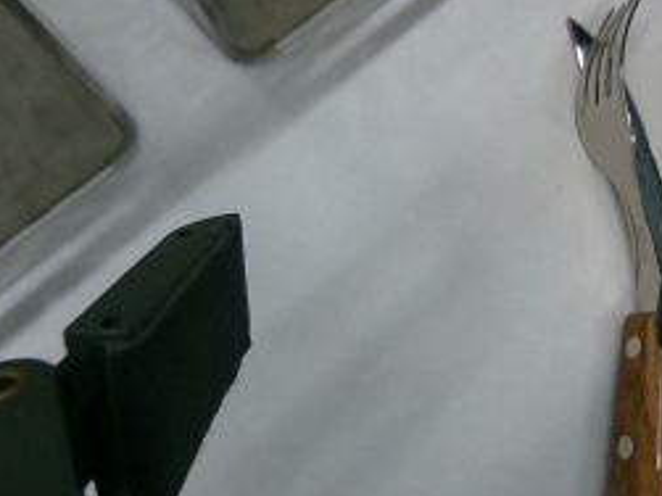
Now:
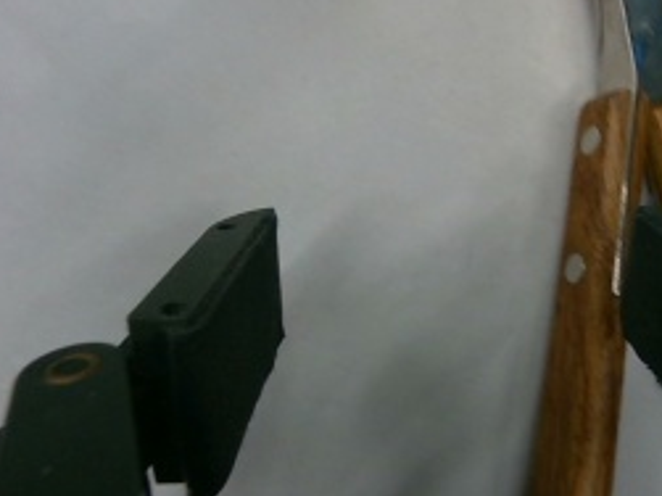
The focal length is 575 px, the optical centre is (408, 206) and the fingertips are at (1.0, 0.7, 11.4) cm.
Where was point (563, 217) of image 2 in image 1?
[612, 405]
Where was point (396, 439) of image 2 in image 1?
out of view
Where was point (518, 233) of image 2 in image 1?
[577, 414]
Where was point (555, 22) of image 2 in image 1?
[603, 252]
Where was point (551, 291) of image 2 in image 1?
[606, 464]
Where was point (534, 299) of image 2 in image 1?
[592, 470]
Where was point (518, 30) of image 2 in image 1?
[576, 258]
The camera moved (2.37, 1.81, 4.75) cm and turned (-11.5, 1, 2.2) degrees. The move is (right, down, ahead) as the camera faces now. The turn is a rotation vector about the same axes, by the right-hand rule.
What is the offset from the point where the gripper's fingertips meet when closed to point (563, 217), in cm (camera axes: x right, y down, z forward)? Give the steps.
Match in image 1: (612, 405)
Lens distortion: small
Without the rotation = (612, 405) rotated by (11.5, -1, -2.2) degrees = (597, 275)
Parallax in y = 275 − 217 = 58 px
Pixels from centre = 275 − 206 = 69 px
Depth = (focal length × move down − pixels from centre × move ahead) ÷ parallax = (575 × 1.81 − 69 × 4.75) ÷ 58 = (1040.75 − 327.75) ÷ 58 = 713 ÷ 58 = 12.3 cm
Right of the camera = (x − centre x) × depth ÷ focal length = (563 − 408) × 12.3 ÷ 575 = 3.3 cm
Down from the camera = (y − centre y) × depth ÷ focal length = (217 − 206) × 12.3 ÷ 575 = 0.2 cm
Offset = (right, down, depth) − fingertips = (3.3, 0.2, 12.3) − (1.0, 0.7, 11.4) = (2.3, -0.5, 0.9) cm
If I closed now, would that point be between the fingertips? maybe
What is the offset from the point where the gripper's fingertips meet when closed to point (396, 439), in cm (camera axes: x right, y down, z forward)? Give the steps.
Match in image 1: out of view, so can't triangulate
Depth ≈ 11.9 cm
Right of the camera = (x − centre x) × depth ÷ focal length = (396 − 408) × 11.9 ÷ 575 = -0.2 cm
Down from the camera = (y − centre y) × depth ÷ focal length = (439 − 206) × 11.9 ÷ 575 = 4.8 cm
Offset = (right, down, depth) − fingertips = (-0.2, 4.8, 11.9) − (1.0, 0.7, 11.4) = (-1.2, 4.1, 0.5) cm
If I closed now, would that point be between the fingertips? no
